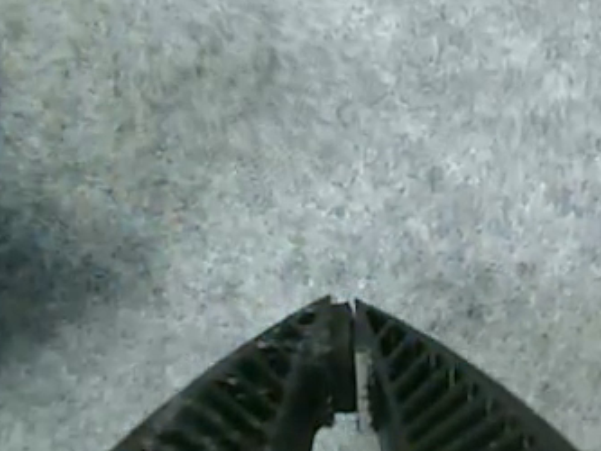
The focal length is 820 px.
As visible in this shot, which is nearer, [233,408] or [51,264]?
[233,408]

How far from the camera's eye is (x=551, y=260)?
5.95 inches

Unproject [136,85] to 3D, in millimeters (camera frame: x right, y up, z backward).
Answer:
(-30, 25, -153)

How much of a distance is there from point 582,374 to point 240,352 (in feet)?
0.228

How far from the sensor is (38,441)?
0.489 feet

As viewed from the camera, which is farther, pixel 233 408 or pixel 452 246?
pixel 452 246

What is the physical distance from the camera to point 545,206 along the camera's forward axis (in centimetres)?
15.2

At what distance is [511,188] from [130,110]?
0.235 ft

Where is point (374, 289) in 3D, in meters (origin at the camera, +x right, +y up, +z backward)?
(0.014, -0.012, -0.151)

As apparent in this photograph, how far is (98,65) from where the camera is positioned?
0.503 ft

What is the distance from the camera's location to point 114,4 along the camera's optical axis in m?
0.154

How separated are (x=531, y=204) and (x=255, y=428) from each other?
7.5 cm

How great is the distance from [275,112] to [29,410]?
0.220 ft

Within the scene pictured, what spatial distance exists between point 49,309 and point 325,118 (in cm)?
5.9

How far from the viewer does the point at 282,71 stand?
153mm

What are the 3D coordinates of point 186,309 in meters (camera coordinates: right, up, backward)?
(-0.020, -0.015, -0.150)

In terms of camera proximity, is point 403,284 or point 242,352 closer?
point 242,352

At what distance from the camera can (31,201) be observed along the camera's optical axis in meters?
0.152

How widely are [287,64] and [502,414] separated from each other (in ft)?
0.259

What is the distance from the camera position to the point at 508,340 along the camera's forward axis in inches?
5.91

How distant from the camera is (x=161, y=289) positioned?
151 millimetres
